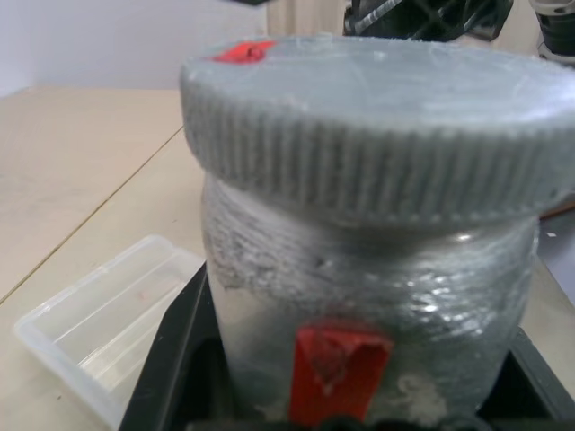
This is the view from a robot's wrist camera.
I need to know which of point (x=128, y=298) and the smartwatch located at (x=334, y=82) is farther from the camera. No smartwatch visible
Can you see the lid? Yes
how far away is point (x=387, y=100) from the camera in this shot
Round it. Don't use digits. Two inches
